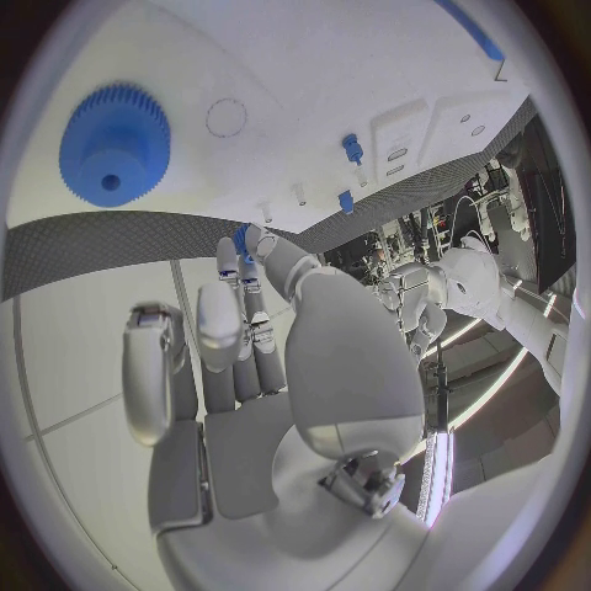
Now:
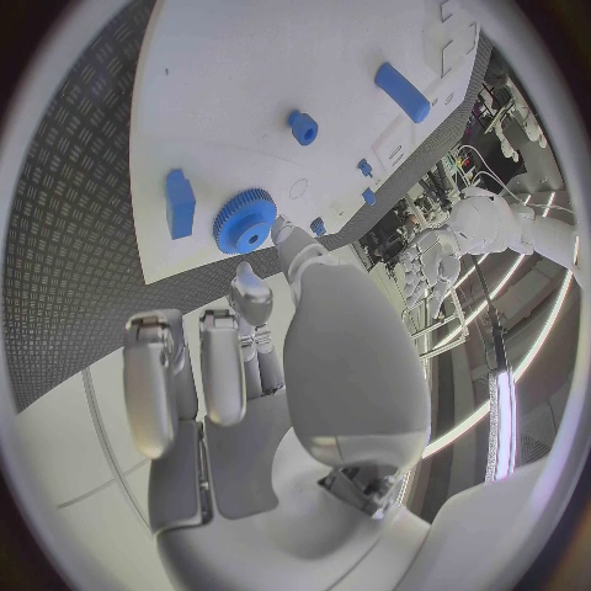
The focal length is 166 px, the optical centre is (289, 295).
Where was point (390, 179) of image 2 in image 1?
[377, 195]
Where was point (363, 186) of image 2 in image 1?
[343, 182]
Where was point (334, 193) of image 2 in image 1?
[298, 168]
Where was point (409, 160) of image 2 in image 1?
[403, 184]
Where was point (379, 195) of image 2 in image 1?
[358, 210]
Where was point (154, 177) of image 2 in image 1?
out of view
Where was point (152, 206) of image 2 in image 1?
out of view
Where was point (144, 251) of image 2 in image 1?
out of view
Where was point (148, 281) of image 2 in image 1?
out of view
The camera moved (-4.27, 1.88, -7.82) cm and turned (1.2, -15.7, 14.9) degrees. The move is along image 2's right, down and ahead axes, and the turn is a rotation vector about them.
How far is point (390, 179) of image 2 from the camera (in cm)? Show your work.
In image 1: (377, 195)
Lens distortion: too large to triangulate
Estimated depth ≈ 30.8 cm
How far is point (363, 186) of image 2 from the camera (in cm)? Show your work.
In image 1: (343, 182)
Lens distortion: too large to triangulate
Estimated depth ≈ 25.5 cm
